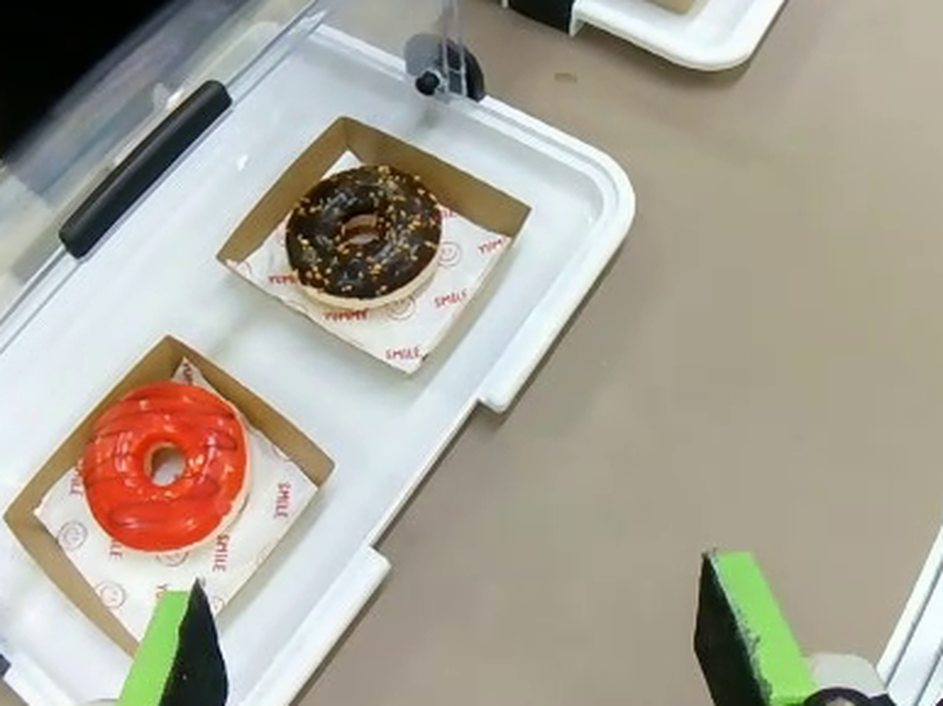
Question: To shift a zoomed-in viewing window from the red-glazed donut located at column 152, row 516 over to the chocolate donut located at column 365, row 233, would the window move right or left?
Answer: right

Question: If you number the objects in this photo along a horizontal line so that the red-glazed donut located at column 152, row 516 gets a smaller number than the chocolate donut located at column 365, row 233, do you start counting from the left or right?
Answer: left

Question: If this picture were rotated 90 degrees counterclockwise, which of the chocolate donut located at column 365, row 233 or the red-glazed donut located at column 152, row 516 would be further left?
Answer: the chocolate donut

